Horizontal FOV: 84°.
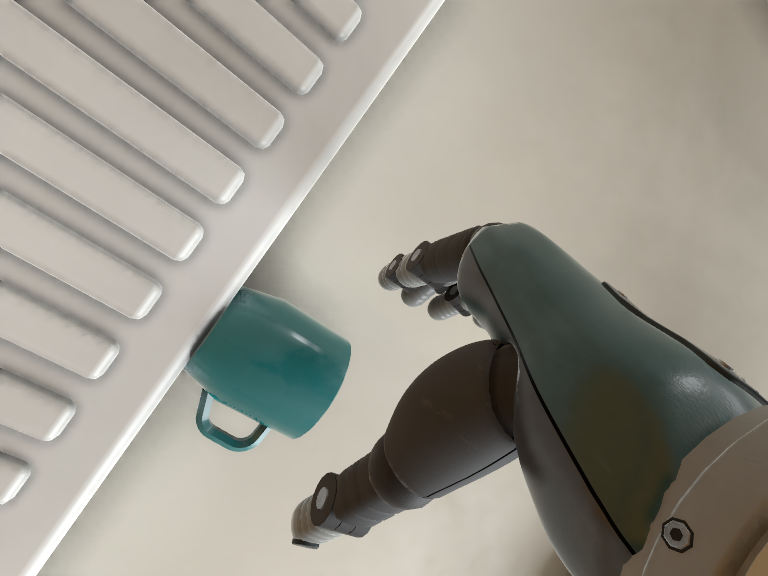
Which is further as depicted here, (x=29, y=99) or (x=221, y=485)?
(x=221, y=485)

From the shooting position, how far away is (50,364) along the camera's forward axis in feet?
0.66

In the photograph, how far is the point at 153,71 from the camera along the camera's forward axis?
0.20 m

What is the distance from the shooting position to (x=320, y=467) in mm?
343

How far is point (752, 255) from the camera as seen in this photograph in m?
0.47

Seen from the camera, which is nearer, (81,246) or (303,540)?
(303,540)

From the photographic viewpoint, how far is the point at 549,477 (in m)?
0.08

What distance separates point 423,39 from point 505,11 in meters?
0.08

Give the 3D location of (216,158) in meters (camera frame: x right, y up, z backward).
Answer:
(-0.082, 0.063, -0.206)

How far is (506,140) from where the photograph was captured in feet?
1.17

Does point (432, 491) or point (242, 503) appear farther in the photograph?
point (242, 503)

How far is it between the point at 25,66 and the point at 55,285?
0.09 metres

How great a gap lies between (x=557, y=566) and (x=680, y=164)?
0.43 m

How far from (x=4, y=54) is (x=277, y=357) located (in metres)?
0.18

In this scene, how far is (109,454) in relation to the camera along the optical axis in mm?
215

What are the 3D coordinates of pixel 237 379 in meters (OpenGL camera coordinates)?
(-0.077, -0.048, -0.222)

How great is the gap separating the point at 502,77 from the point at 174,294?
30.0cm

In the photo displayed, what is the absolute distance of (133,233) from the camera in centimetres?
20.1

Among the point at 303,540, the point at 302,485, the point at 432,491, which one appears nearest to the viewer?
the point at 432,491

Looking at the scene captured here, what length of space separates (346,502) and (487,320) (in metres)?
0.07

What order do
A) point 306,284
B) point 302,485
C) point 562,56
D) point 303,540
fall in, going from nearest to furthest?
1. point 303,540
2. point 306,284
3. point 302,485
4. point 562,56

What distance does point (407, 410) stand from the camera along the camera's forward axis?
10.8 cm

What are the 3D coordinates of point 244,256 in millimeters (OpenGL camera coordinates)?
(-73, 16, -222)
